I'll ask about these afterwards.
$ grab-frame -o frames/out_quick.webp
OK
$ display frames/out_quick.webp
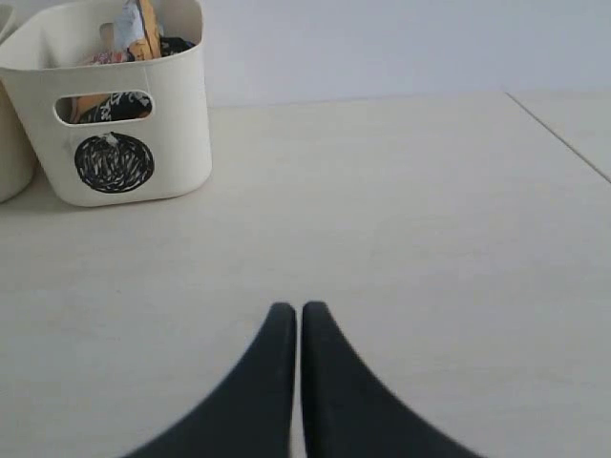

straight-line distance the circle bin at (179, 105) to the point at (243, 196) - 4.4 in
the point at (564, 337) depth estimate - 12.9 in
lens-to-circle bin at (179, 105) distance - 16.7 in
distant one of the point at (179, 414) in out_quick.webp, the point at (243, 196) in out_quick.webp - the point at (243, 196) in out_quick.webp
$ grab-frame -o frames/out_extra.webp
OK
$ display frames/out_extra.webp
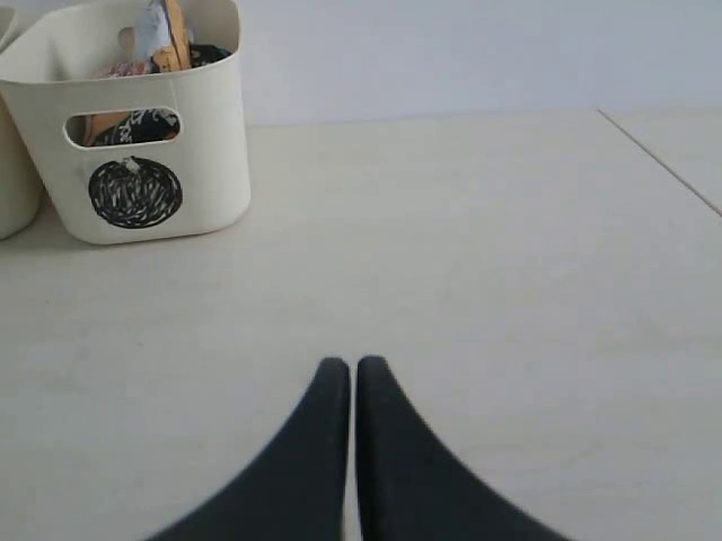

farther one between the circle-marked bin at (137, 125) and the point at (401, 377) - the circle-marked bin at (137, 125)
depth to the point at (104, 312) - 15.9 in
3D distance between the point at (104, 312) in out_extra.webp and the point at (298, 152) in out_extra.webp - 11.1 in
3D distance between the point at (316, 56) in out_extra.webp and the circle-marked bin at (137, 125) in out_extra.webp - 9.4 in
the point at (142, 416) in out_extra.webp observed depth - 12.9 in
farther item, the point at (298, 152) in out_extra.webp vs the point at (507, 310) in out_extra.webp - the point at (298, 152) in out_extra.webp
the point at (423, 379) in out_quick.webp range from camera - 11.9 in
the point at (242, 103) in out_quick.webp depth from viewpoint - 26.3 in
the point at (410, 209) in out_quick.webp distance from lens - 18.0 in
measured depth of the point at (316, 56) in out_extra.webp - 24.6 in
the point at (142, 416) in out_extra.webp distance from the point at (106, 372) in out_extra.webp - 1.9 in
